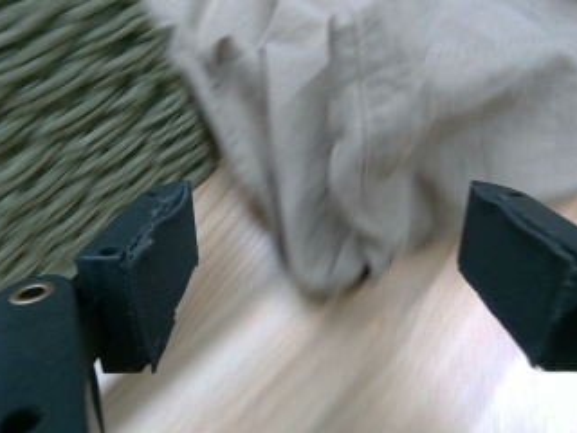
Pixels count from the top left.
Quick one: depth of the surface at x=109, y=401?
5 inches.
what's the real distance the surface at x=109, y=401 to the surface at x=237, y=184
4 inches or so.
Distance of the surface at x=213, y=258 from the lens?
That's 6 inches.
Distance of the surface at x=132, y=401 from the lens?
Close to 5 inches.
